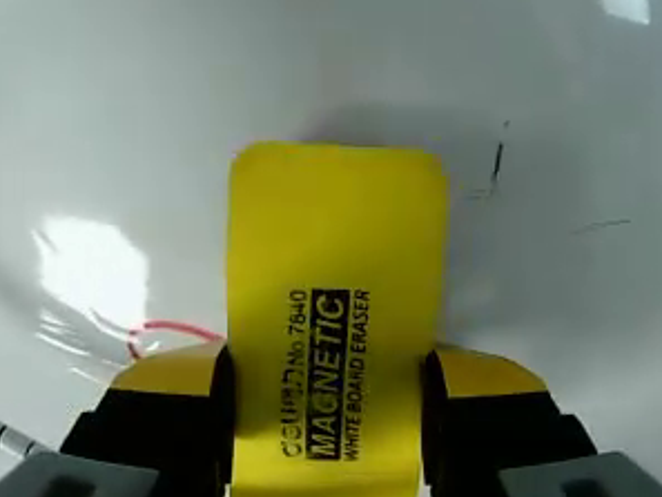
Find the distance between the eraser at <337, 315> and the camera. Use mm.
Around 96mm.
what is distance of the spot at <65, 88> to the camera
Use mm.
It's about 133mm away.
From the camera's point of view, which is nearer: the spot at <337, 114> or the spot at <188, 373>?
The spot at <188, 373> is in front.
Would you say the spot at <32, 281> sits under 200mm away from the camera? True or false?
true
Find the distance between the spot at <493, 110> and the camera. Use mm.
I'd say 137mm.
From this vantage point, how far off is the spot at <174, 152> in mm?
Maybe 137mm.
